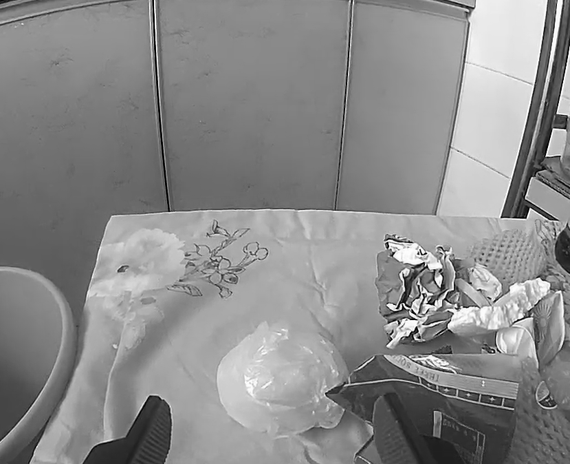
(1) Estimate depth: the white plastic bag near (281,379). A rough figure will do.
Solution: Close to 18 centimeters.
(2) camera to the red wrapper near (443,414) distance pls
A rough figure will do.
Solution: Maybe 16 centimeters.
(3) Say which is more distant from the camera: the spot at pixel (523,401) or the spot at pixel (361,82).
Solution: I think the spot at pixel (361,82).
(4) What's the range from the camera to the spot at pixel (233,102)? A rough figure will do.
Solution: Depth: 77 centimeters.
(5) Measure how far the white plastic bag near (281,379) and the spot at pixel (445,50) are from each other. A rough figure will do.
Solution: approx 101 centimeters
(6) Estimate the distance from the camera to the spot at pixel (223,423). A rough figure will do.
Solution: Close to 21 centimeters.
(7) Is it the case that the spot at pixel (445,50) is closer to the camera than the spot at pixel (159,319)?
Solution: No
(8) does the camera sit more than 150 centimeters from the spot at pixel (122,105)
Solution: No
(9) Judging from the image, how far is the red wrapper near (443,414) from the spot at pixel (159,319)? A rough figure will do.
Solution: Around 19 centimeters, point to point.
